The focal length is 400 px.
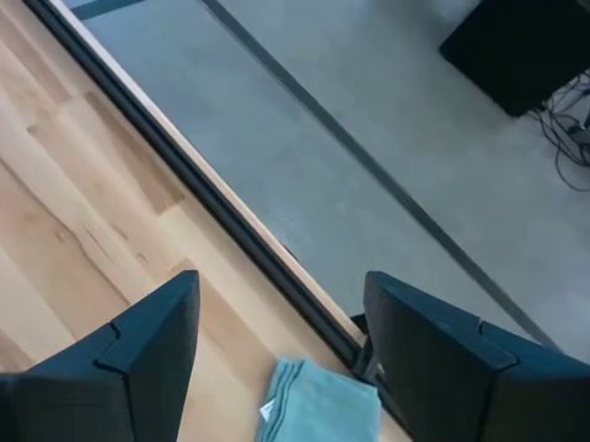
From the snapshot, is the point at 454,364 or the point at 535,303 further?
the point at 535,303

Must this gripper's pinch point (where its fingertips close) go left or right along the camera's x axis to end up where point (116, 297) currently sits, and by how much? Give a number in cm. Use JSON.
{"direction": "left", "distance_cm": 17.1}

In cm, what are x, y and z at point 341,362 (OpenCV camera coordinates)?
(4.8, 15.2, 43.7)

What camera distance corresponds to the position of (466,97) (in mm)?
2388

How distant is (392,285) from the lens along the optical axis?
98 mm

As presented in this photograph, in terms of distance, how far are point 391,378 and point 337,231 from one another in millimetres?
1531

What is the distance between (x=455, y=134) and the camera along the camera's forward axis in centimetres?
219.6

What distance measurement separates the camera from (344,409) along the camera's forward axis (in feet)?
1.328

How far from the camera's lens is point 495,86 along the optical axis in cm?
244.9

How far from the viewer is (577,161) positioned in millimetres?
2575

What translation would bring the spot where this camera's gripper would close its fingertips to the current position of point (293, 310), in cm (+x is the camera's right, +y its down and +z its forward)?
(-0.3, 7.9, 33.0)

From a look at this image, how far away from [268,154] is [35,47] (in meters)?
1.214

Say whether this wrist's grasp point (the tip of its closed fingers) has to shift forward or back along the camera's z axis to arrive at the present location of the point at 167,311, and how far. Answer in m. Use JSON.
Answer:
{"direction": "back", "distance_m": 0.033}

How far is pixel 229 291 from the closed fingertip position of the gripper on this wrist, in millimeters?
321

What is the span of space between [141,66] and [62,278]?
1.433 m

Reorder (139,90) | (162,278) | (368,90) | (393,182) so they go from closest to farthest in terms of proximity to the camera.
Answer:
(162,278)
(139,90)
(393,182)
(368,90)

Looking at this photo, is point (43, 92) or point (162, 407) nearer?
point (162, 407)

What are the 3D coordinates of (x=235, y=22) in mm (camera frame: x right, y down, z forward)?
(-286, -944, 1876)

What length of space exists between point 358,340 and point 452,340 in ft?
1.269

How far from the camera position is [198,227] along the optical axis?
17.08 inches

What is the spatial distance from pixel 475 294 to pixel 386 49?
4.517 feet

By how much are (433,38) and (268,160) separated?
5.079 feet

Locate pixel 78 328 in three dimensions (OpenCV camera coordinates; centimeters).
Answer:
(-19.7, 9.8, 34.6)

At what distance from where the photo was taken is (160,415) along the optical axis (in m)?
0.071

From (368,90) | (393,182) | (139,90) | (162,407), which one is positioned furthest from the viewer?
(368,90)

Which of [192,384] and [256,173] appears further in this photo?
[256,173]

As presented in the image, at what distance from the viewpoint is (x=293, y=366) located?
0.397 metres
